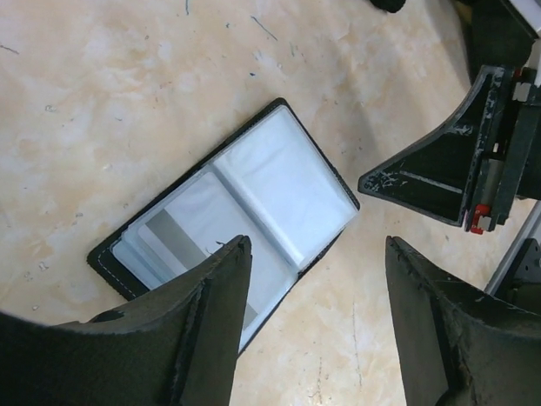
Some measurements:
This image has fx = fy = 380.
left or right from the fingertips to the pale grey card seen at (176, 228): left
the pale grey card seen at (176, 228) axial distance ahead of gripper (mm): 38
